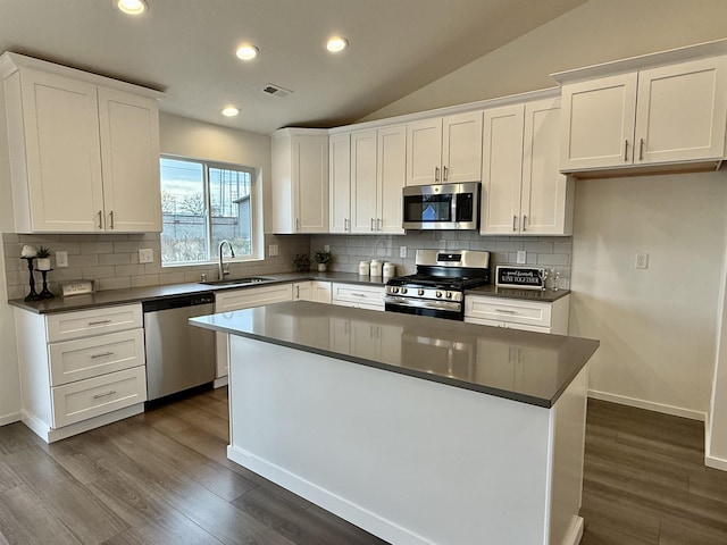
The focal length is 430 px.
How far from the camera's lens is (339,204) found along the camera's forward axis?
14.9 ft

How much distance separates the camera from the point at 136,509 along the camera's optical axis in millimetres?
2121

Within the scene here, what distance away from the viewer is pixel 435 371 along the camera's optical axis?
1.47m

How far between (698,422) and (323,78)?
13.0 feet

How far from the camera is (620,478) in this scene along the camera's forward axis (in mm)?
2385

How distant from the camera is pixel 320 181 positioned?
15.1 ft

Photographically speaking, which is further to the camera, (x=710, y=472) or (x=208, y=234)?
(x=208, y=234)

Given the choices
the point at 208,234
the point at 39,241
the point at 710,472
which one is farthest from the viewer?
the point at 208,234

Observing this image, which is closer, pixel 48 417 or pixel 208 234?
pixel 48 417

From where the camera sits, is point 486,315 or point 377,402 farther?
point 486,315

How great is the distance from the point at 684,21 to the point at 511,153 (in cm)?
138

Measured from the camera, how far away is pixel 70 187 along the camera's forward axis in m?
2.93

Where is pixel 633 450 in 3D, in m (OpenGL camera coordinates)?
(1.70, -1.12, -2.70)

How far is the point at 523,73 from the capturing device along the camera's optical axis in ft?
12.0

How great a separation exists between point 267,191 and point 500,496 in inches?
155

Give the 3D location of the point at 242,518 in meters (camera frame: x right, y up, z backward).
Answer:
(-0.58, -1.18, -2.05)

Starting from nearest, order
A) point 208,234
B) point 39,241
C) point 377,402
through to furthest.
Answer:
1. point 377,402
2. point 39,241
3. point 208,234

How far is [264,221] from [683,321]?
3.91 m

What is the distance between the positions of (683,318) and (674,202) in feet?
2.79

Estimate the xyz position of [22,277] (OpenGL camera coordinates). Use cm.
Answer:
(-243, -4, -305)

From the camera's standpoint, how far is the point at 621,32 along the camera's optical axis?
320 centimetres

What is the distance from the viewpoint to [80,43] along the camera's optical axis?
8.86 feet

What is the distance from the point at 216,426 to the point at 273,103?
2.83m
